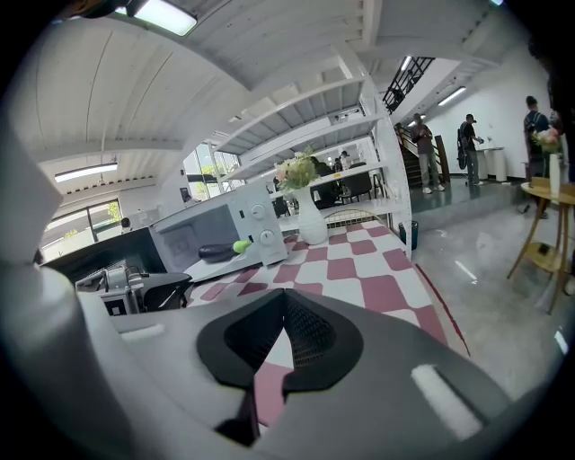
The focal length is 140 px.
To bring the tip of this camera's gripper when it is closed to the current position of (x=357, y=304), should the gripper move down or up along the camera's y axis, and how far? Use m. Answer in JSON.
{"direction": "down", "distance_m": 0.072}

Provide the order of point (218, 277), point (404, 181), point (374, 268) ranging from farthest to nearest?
1. point (404, 181)
2. point (218, 277)
3. point (374, 268)

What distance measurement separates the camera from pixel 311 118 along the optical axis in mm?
1457

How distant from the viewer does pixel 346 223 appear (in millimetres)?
963

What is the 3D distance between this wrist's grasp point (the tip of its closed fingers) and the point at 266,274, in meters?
0.279

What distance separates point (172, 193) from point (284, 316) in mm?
4940

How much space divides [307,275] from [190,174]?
544.9cm

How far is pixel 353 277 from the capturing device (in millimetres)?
248

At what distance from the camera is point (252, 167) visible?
153.2 centimetres

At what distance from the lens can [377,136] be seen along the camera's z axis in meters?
1.197

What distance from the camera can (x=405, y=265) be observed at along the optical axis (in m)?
0.213

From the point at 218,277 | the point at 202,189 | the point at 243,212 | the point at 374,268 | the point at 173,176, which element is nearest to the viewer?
the point at 374,268

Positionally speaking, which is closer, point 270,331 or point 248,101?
point 270,331

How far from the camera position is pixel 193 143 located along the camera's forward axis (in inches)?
88.09

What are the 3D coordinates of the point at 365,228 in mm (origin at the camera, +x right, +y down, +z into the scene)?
(286, 11, 456)

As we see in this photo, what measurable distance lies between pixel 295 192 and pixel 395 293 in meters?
0.388

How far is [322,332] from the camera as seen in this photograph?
6.3 centimetres

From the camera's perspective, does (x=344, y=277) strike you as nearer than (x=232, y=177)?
Yes

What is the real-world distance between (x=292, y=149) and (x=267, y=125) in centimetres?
46.6

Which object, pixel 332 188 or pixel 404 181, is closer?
pixel 404 181

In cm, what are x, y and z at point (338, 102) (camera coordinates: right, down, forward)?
(58.4, -139.9, 117.8)

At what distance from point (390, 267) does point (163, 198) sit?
488.9cm

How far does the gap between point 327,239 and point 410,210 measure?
1206mm

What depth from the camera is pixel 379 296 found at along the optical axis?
0.178 m

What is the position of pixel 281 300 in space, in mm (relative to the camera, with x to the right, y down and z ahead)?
(-4, 58, 97)

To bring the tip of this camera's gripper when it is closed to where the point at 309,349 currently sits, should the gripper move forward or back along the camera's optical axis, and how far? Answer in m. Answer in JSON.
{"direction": "back", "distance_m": 0.035}

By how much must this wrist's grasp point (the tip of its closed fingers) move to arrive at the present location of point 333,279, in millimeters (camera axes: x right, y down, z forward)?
(104, 59, 155)
